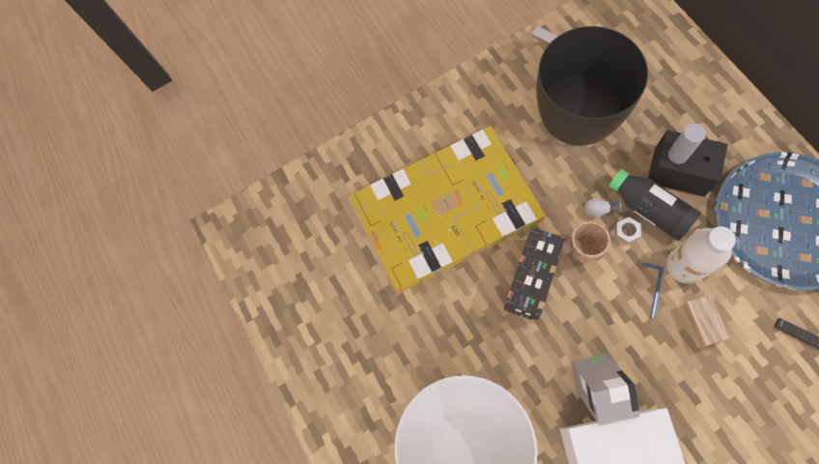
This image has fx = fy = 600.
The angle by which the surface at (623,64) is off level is 84°.
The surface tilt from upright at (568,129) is 5°.
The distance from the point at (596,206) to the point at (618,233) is 49 millimeters.
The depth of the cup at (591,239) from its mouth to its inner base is 44 millimeters.
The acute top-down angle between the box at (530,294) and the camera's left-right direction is 69°.
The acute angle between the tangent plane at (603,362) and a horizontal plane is 61°.
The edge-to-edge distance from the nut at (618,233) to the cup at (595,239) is 25 millimeters.
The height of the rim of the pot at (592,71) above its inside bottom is 103 millimeters.
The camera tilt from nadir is 19°.
